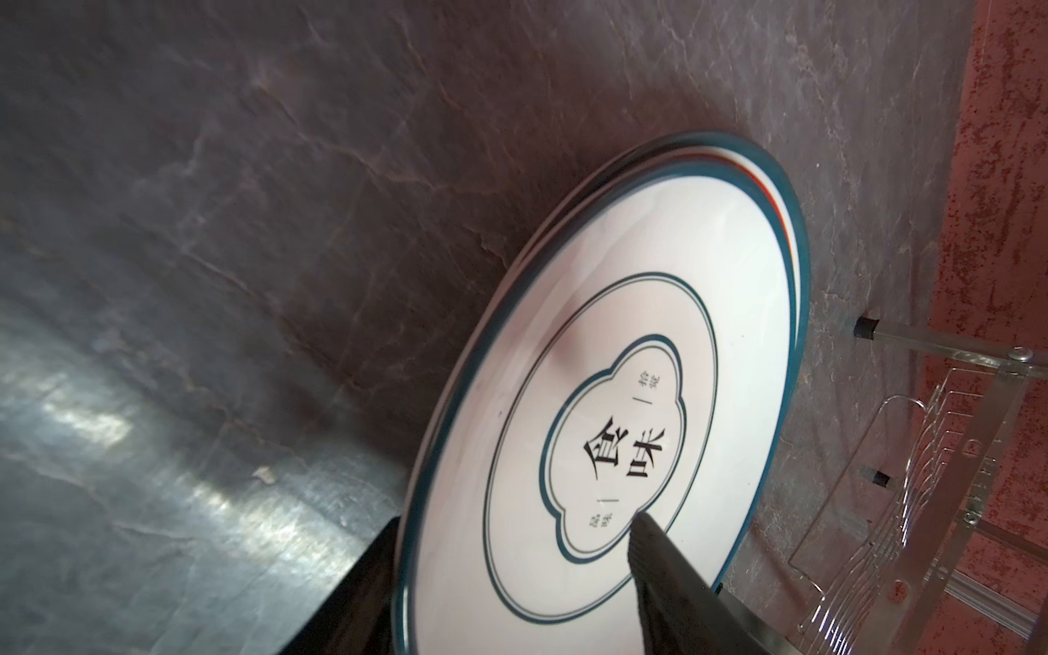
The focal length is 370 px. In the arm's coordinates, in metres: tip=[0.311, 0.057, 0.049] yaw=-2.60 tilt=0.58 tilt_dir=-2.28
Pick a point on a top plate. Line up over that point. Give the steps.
Top plate: at (653, 284)
Spot straight below the gripper: (491, 493)
Gap right in the image ≈ 0.065 m
Gap up in the image ≈ 0.051 m
Image right, in the arm's axes = (cos(yaw), sin(yaw)) = (cos(-2.60), sin(-2.60)) = (-0.857, -0.516)
Image up, in the arm's axes = (-sin(yaw), cos(yaw)) = (0.516, -0.857)
Move = gap right · image right + gap up · image up = 0.065 · (-0.857, -0.516) + 0.051 · (0.516, -0.857) = (-0.029, -0.077) m
Target = tip + move = (0.311, 0.057) + (-0.029, -0.077) = (0.282, -0.020) m
Distance to move = √((-0.029)² + (-0.077)²) = 0.082 m
Lined up before moving (within 0.02 m)? 0.082 ≥ 0.02, so no
